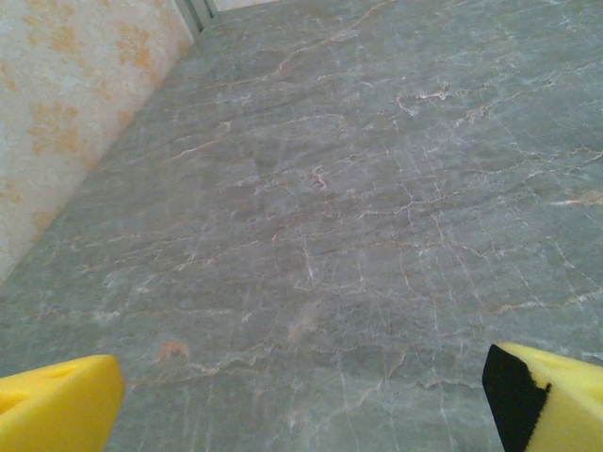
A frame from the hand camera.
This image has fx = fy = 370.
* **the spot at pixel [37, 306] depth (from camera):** 10.0 in.
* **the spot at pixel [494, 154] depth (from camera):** 8.7 in.
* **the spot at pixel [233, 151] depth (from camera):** 11.7 in.
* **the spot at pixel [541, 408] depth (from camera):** 2.9 in.
